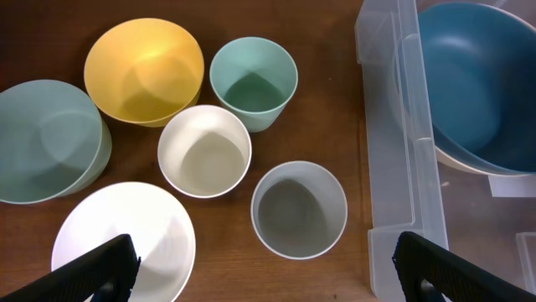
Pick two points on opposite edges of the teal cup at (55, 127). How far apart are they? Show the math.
True size ≈ 11.7 cm
Opposite edges: (55, 80), (55, 196)
Size in pixels = 196 − 80 = 116 px
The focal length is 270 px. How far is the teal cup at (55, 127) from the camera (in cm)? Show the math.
Depth = focal length × true size ÷ size in pixels = 270 × 11.7 ÷ 116 = 27.2 cm
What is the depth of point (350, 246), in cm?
29.1
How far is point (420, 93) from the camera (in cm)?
19.2
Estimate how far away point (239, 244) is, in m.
0.284
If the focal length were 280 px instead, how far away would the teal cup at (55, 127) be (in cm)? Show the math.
Depth = focal length × true size ÷ size in pixels = 280 × 11.7 ÷ 116 = 28.2 cm
